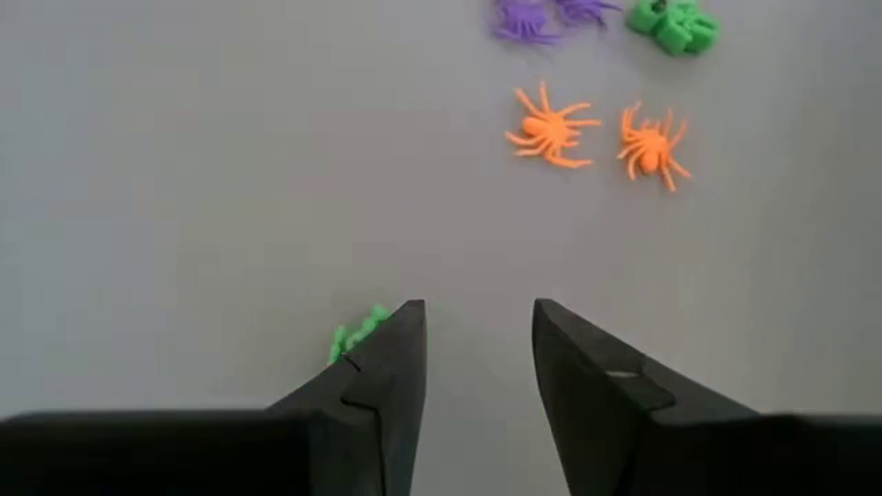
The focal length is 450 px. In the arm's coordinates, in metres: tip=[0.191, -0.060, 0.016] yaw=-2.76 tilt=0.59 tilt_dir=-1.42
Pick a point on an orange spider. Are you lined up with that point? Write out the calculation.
Orange spider: pixel (546, 126)
Where the gripper would land: (456, 327)
Error right in the picture ≈ 0.034 m
Error up in the picture ≈ 0.073 m
Picture right, in the arm's axes = (cos(yaw), sin(yaw)) = (cos(-2.76), sin(-2.76)) = (-0.928, -0.372)
Picture up, in the arm's axes = (-sin(yaw), cos(yaw)) = (0.372, -0.928)
Move = error right · picture right + error up · picture up = 0.034 · (-0.928, -0.372) + 0.073 · (0.372, -0.928) = (-0.004, -0.080) m
Target = tip + move = (0.191, -0.060) + (-0.004, -0.080) = (0.187, -0.140) m
Distance to move = √((-0.004)² + (-0.080)²) = 0.080 m
Lined up (within 0.02 m)? 0.080 ≥ 0.02, so no
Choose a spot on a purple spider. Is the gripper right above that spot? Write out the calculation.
Purple spider: pixel (521, 21)
Where the gripper would land: (456, 327)
Error right in the picture ≈ 0.027 m
Error up in the picture ≈ 0.118 m
Picture right, in the arm's axes = (cos(yaw), sin(yaw)) = (cos(-2.76), sin(-2.76)) = (-0.928, -0.372)
Picture up, in the arm's axes = (-sin(yaw), cos(yaw)) = (0.372, -0.928)
Move = error right · picture right + error up · picture up = 0.027 · (-0.928, -0.372) + 0.118 · (0.372, -0.928) = (0.019, -0.120) m
Target = tip + move = (0.191, -0.060) + (0.019, -0.120) = (0.210, -0.180) m
Distance to move = √(0.019² + (-0.120)²) = 0.121 m
Lined up (within 0.02 m)? 0.121 ≥ 0.02, so no
